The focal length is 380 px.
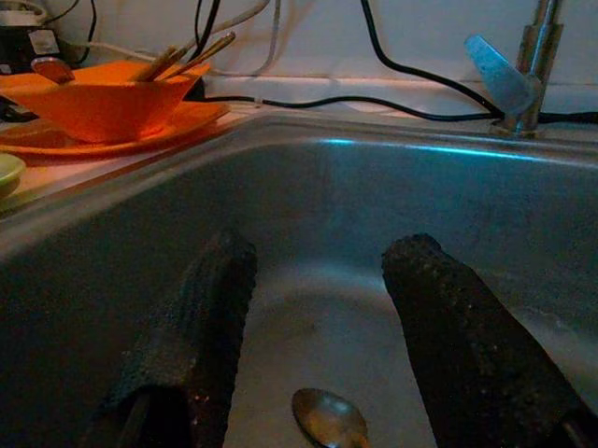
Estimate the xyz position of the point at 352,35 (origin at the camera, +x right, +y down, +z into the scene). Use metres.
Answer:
(0.060, -0.195, 0.401)

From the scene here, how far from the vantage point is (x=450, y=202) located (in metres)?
0.330

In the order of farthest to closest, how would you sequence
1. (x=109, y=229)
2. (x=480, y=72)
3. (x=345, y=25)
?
(x=345, y=25) > (x=480, y=72) > (x=109, y=229)

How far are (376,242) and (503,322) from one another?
313mm

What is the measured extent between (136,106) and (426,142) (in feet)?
0.837

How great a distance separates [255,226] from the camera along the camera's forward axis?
0.361 meters

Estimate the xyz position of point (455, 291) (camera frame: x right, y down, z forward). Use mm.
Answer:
(31, 15, 74)

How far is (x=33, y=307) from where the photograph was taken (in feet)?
0.667

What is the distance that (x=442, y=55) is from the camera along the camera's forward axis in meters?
0.368

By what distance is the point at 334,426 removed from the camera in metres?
0.285

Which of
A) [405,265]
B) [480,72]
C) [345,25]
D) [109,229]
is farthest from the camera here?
[345,25]

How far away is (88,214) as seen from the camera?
24.0cm

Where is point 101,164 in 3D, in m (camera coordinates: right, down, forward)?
(-0.164, -0.045, 0.314)

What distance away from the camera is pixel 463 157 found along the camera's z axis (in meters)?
0.316

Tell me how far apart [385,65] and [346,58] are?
0.047 meters

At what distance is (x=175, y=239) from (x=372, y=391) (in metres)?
0.202

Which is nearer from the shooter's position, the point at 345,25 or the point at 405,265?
the point at 405,265

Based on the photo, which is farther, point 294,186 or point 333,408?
point 294,186

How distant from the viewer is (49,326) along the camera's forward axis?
0.211 m

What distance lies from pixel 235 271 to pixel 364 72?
382 millimetres

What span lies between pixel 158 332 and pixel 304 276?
334mm

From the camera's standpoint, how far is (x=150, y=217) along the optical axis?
0.910 feet

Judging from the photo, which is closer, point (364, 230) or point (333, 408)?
point (333, 408)
